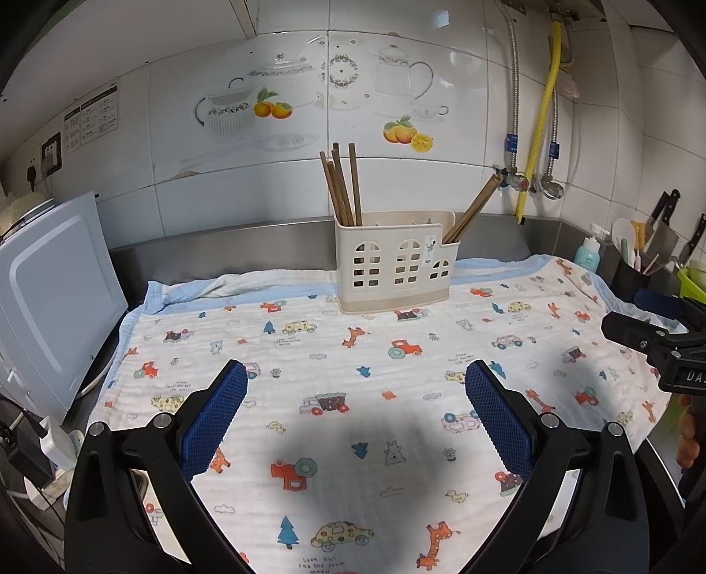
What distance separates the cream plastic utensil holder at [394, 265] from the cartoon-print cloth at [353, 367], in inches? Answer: approx. 6.2 in
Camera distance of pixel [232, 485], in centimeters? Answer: approx. 18.3 cm
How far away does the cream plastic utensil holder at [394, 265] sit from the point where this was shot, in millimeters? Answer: approx. 393 mm
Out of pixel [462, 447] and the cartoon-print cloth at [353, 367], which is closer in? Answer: pixel [462, 447]
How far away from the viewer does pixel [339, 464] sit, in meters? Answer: approx. 0.217 m
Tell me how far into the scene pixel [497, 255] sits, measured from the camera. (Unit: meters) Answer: approx. 0.595 m
